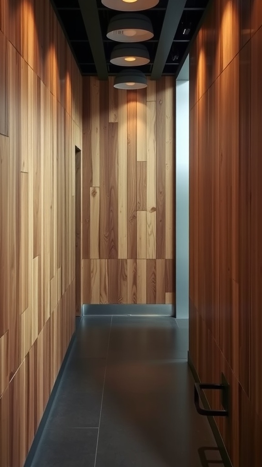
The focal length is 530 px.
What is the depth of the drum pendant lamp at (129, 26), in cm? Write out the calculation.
Opposite edges: (107, 28), (153, 29)
Physical span ≈ 37.1 cm
Span in the image = √((153 - 107)² + (29 - 28)²) = 46 px
Distance = focal length · physical span / span in the image = 530 · 37.1 / 46 = 427.5 cm
